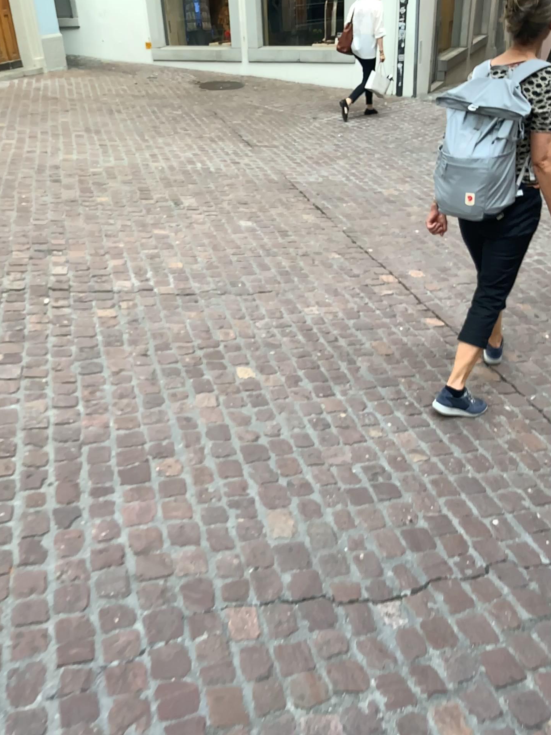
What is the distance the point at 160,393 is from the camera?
2521mm

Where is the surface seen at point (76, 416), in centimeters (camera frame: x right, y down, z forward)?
(-76, 18, 235)

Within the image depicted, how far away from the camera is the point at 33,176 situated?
492cm

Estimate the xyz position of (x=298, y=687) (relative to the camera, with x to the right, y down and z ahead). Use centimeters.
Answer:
(6, 78, 151)

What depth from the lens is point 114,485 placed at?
2.05 metres

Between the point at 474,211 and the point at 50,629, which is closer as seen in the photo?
the point at 50,629

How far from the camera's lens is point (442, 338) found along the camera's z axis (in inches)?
124

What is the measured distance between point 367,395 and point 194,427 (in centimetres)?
76

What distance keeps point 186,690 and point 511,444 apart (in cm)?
154

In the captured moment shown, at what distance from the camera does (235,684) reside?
1501mm

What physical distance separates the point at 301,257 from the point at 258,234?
44 cm

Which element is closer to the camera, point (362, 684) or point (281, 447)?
point (362, 684)

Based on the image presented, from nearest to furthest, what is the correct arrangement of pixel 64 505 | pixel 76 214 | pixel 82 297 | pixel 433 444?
pixel 64 505
pixel 433 444
pixel 82 297
pixel 76 214

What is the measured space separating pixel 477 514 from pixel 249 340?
134 cm

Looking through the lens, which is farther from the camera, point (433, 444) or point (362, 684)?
point (433, 444)

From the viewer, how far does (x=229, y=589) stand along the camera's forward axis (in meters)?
1.74

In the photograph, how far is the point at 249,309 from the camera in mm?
3232

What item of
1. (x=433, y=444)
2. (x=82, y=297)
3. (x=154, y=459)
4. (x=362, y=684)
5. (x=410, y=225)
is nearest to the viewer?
(x=362, y=684)

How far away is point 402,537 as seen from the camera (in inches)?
77.6

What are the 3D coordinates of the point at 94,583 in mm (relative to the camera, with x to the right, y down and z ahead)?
(-502, 596, 1710)

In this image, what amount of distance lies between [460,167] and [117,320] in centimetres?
172

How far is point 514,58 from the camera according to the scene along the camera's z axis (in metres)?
2.22

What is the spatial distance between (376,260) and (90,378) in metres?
2.12
